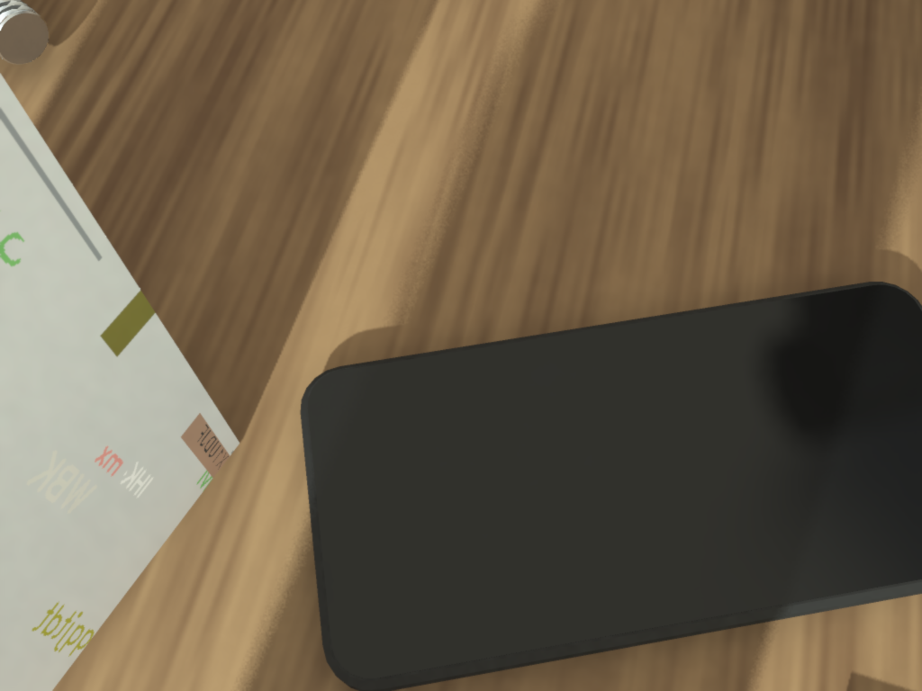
**What's the additional depth of point (790,463) compared with point (3,436), in m?**
Point (790,463) sits 0.063 m further back.

**Estimate, in the real 3D scene, the distance from point (3,436) to the phone at (615,484). Use m.**
Approximately 0.122 m.

**Which lies at the greater depth: point (93,300) or point (506,589)?**
The farther one is point (506,589).

**Give the depth of the phone at (615,484) relative to the camera. Use m.**
Maybe 0.199 m.

**What distance is point (536,67) from the camera at, in m?**
Roughly 0.267 m from the viewpoint.

